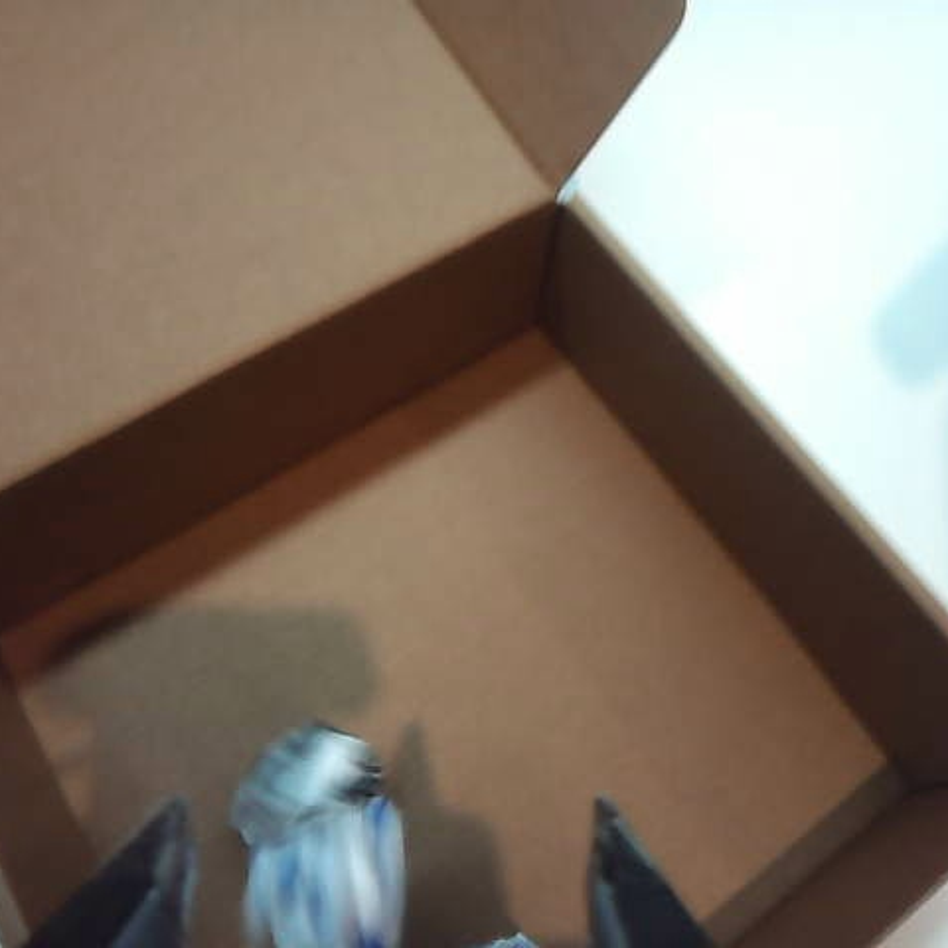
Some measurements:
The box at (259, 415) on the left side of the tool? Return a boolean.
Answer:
true
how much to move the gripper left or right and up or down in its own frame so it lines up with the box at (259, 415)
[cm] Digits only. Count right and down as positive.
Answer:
[-5.4, 2.9]
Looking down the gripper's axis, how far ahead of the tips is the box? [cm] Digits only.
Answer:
16.6
